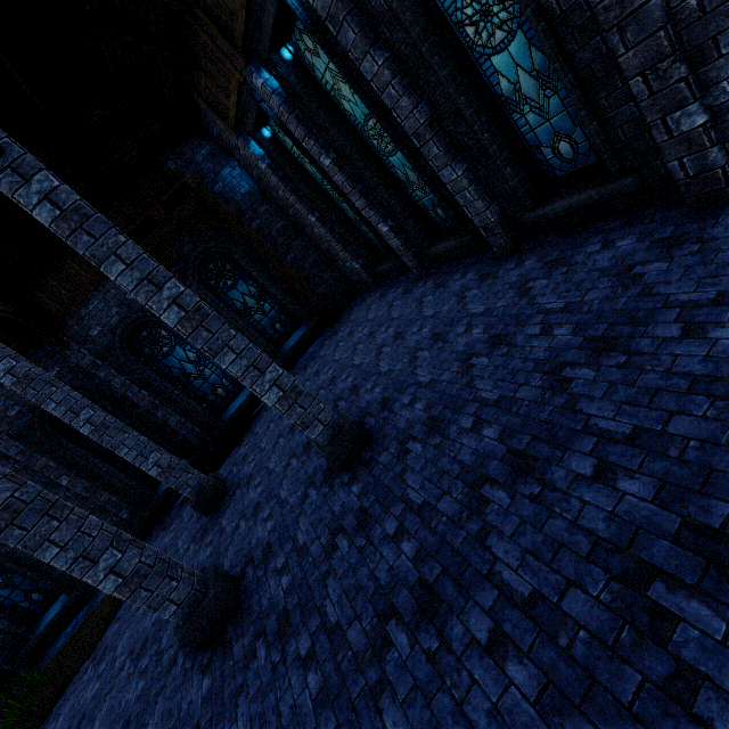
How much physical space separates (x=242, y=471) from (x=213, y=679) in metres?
5.00

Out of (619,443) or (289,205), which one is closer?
(619,443)

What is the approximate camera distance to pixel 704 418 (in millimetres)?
2613

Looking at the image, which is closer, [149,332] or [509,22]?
[509,22]

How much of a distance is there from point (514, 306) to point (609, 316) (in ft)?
5.10

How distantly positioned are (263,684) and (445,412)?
364 cm

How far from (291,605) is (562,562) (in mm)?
3302

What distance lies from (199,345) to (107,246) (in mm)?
1499

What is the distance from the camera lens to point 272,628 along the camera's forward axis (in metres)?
4.40

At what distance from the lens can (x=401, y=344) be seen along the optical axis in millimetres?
7414

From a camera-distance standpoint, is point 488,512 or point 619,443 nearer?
point 619,443

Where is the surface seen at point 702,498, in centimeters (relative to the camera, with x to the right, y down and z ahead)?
(215, 85, 232)

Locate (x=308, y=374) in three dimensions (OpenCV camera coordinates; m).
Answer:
(-1.69, 0.29, 10.94)

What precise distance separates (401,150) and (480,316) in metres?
3.38

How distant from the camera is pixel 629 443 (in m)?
2.87

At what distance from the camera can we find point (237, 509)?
772 centimetres

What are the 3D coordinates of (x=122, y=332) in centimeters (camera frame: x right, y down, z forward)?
(-711, -95, 1071)

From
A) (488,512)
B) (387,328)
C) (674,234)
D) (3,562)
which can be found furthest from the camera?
(3,562)

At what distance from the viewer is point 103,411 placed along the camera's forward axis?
8.02m

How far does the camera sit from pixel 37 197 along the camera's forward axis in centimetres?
397

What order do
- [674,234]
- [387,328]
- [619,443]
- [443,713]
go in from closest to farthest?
[443,713]
[619,443]
[674,234]
[387,328]

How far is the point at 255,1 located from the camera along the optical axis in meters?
6.23

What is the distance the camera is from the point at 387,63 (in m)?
5.31
